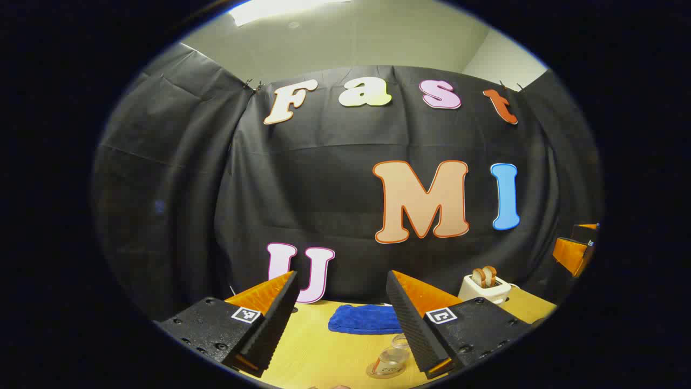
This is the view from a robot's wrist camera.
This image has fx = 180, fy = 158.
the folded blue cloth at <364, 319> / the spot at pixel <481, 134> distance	950 mm.
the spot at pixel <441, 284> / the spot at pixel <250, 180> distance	919 mm.
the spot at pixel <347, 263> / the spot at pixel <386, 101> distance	777 mm.
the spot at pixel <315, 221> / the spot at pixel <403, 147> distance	444 mm.
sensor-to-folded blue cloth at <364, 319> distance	426 mm.
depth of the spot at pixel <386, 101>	650 mm.
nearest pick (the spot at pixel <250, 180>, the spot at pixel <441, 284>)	The spot at pixel <441, 284>.
